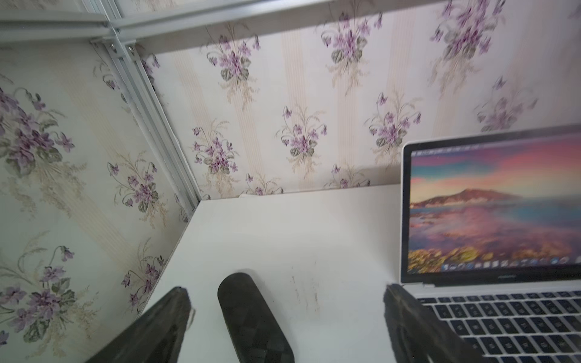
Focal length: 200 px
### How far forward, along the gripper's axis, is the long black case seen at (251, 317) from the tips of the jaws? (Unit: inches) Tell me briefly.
4.3 inches ahead.

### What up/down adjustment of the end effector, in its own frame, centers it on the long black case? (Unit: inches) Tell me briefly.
Roughly 7.9 inches down.

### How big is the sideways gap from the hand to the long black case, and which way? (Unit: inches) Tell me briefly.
About 1.9 inches left.

